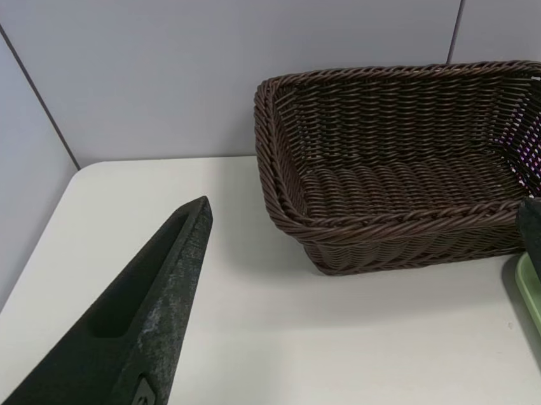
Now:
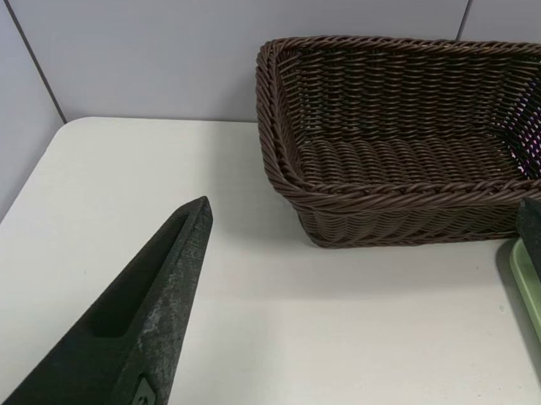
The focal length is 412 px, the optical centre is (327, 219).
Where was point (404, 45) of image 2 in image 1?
[396, 73]
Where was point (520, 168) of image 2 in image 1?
[521, 182]
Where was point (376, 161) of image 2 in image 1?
[377, 186]
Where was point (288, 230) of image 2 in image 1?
[293, 259]
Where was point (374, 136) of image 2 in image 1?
[374, 161]
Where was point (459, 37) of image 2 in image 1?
[450, 59]
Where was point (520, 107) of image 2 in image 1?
[516, 122]
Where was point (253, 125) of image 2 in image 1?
[255, 161]
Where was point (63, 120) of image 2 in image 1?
[76, 167]
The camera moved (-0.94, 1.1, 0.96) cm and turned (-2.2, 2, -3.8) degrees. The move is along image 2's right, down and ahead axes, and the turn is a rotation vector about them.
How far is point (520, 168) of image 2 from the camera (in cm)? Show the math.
Match in image 1: (521, 182)
Lens distortion: small
Corrected for the turn = (521, 182) rotated by (2.2, -2, 3.8) degrees = (507, 179)
Parallax in x = 507 - 520 = -13 px
Pixels from centre = 507 - 327 = 180 px
Depth = (focal length · move right - pixels from centre · move ahead) / parallax = (412 · (-0.94) - 180 · 0.96) / (-13) = (-387.28 - 172.8) / (-13) = -560.08 / (-13) = 43.1 cm
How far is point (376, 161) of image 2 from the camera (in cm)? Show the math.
Match in image 1: (377, 186)
Lens distortion: small
Corrected for the turn = (377, 186) rotated by (2.2, -2, 3.8) degrees = (365, 173)
Parallax in y = 173 - 161 = 12 px
Pixels from centre = 173 - 219 = -46 px
Depth = (focal length · move down - pixels from centre · move ahead) / parallax = (412 · 1.1 - (-46) · 0.96) / 12 = (453.2 - (-44.16)) / 12 = 497.36 / 12 = 41.4 cm
